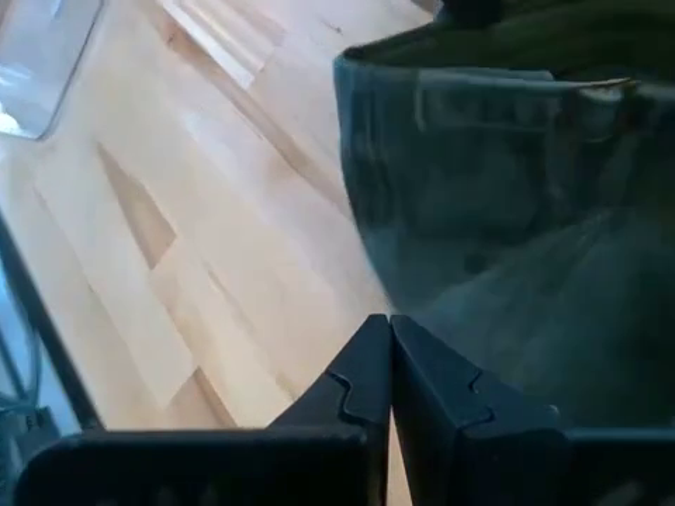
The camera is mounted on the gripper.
Looking at this photo, is the spot at x=654, y=383 farther from the camera than the spot at x=535, y=66?
nope

how far away is the spot at x=153, y=281 from the camera in this shot
29.0 centimetres

Please determine how far apart the spot at x=654, y=383 and the spot at x=558, y=295 are.
4.3 centimetres

Tell me how far into the scene the spot at x=558, y=295 sits, measured from the camera.
17.0 centimetres

Check whether the spot at x=252, y=300 lies at a greater depth than the spot at x=156, y=122.
nope

For this image, determine the depth of the spot at x=301, y=460.
3.4 centimetres

How far is the spot at x=156, y=122 to the spot at x=252, y=300?
14.2 centimetres

In three-dimensional space, how far apart are the spot at x=153, y=281 and the spot at x=535, y=66?
24.2 centimetres

